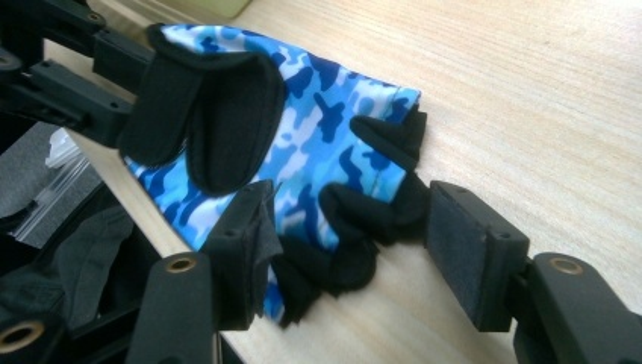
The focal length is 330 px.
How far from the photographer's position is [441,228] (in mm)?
86

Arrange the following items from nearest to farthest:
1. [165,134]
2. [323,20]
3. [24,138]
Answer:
[165,134] < [323,20] < [24,138]

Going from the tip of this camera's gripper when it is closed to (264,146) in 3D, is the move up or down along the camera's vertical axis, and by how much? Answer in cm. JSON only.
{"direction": "up", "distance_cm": 2.0}

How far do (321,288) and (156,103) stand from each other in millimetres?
88

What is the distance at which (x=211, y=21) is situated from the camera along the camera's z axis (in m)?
0.192

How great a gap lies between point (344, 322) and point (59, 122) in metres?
0.134

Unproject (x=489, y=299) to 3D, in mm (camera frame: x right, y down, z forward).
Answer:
(36, 25, 69)

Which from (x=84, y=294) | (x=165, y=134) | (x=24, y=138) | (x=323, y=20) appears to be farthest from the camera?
(x=24, y=138)

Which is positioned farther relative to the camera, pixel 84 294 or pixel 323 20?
pixel 84 294

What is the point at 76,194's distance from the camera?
1088 mm

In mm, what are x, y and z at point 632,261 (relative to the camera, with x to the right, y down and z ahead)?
(89, 22, 93)

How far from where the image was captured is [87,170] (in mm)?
1108

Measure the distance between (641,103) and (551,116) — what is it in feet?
0.081

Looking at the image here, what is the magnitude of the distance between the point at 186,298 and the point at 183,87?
0.076 metres

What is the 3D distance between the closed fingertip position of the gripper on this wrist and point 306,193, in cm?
1.4

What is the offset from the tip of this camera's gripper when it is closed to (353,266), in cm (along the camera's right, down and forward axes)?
(0.3, 2.0, 0.1)

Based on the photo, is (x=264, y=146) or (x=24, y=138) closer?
(x=264, y=146)

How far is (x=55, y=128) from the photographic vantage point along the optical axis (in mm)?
1232

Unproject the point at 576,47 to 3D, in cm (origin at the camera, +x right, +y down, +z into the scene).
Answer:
(9.4, -5.0, 12.0)

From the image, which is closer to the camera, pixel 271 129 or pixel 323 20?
pixel 271 129

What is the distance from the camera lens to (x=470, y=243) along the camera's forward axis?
2.88 inches

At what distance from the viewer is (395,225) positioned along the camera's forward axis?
0.097 metres

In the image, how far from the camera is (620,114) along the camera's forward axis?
10.7 centimetres

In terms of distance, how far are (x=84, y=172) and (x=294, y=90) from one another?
50.51 inches

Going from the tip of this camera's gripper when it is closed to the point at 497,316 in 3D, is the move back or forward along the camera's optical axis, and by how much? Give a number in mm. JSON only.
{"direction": "back", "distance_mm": 42}

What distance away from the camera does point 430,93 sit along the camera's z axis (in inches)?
5.19

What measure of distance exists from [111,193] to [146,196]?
19.8 centimetres
